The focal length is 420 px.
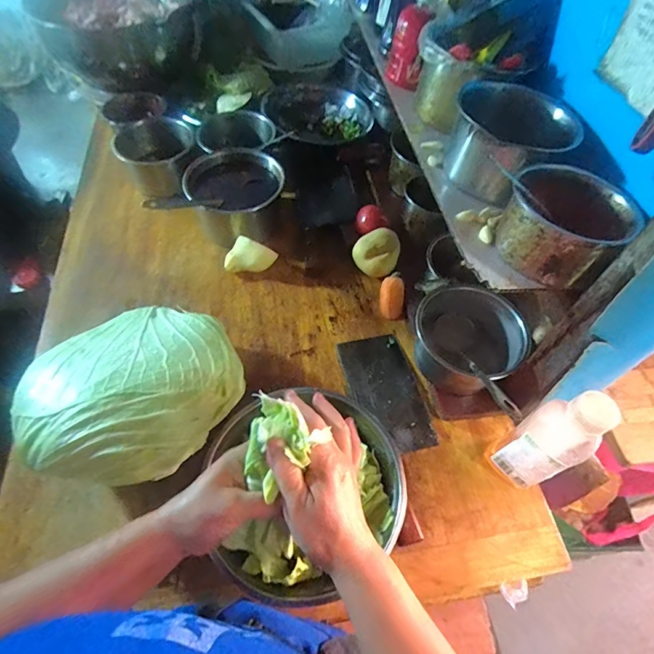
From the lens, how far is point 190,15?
94.6cm

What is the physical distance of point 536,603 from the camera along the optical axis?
1164 mm

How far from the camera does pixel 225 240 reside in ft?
2.471

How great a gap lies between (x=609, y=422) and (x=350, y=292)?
1.418 ft

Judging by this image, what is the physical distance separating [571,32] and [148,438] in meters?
0.748

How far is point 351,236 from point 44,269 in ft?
1.870

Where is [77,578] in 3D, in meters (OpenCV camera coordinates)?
(-0.200, 0.202, 0.333)

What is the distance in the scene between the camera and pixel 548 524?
535 mm

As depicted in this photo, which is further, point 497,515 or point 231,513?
point 497,515

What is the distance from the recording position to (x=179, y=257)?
0.767 m

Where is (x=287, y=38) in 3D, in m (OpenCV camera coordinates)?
(-0.093, -0.678, 0.978)

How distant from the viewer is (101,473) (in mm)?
418

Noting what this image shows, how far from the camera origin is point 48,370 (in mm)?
496

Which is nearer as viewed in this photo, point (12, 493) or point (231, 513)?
point (231, 513)

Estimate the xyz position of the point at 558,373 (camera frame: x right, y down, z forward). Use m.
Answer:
(0.277, 0.056, 0.497)

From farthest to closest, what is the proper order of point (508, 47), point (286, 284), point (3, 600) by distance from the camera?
point (286, 284)
point (508, 47)
point (3, 600)

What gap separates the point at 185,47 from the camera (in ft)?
3.245

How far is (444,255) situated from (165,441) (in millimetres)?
510

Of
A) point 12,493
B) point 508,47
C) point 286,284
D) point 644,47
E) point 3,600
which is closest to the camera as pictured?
point 3,600

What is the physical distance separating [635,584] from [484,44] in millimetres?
1455

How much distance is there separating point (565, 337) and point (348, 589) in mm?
357

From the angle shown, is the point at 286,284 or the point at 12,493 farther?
the point at 286,284

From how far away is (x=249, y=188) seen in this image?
768 mm
